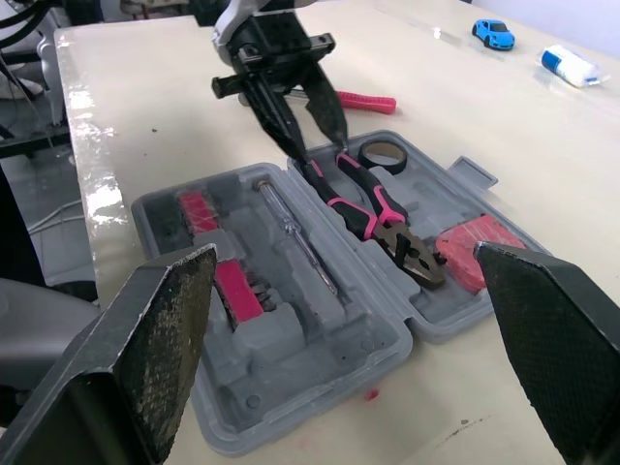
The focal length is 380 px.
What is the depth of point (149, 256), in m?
0.246
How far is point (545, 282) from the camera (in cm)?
7.3
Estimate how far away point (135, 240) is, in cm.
28.7
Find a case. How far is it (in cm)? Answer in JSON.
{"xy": [269, 373], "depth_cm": 21.2}
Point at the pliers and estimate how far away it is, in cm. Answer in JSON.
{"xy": [386, 227], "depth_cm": 27.8}
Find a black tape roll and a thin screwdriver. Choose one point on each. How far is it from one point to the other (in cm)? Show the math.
Black tape roll: pixel (375, 147), depth ≈ 35.1 cm
Thin screwdriver: pixel (274, 202), depth ≈ 29.4 cm
Offset in the image plane ≈ 10.5 cm
Depth offset = 35.1 − 29.4 = 5.7 cm
Total distance = √(offset in the image plane² + depth offset²) = √(10.5² + 5.7²) = 11.9 cm
